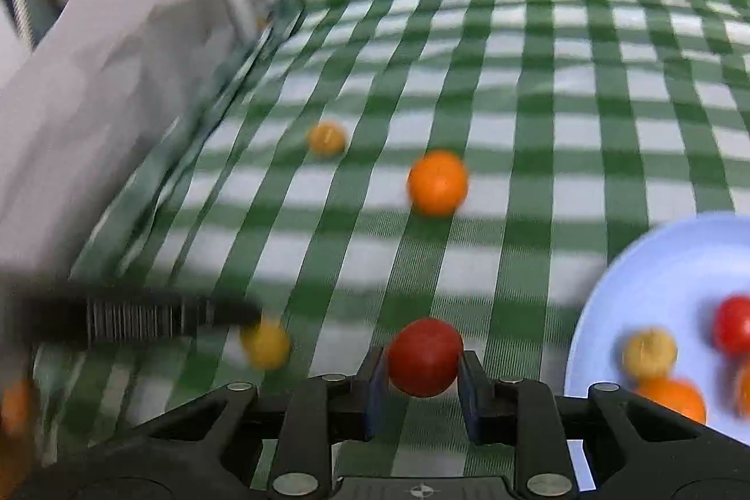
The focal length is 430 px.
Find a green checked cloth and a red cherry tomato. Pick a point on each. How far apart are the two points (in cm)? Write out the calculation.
Green checked cloth: pixel (629, 53), depth ~ 31.4 cm
Red cherry tomato: pixel (425, 351), depth ~ 13.7 cm
Offset across the image ~ 27.6 cm
Depth offset = 31.4 - 13.7 = 17.7 cm
Total distance = sqrt(offset across the image**2 + depth offset**2) = sqrt(27.6**2 + 17.7**2) = 32.8 cm
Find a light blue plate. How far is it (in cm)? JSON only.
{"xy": [672, 279], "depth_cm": 19.9}
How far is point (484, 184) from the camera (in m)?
0.27
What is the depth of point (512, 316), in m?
0.22
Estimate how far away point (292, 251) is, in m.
0.27
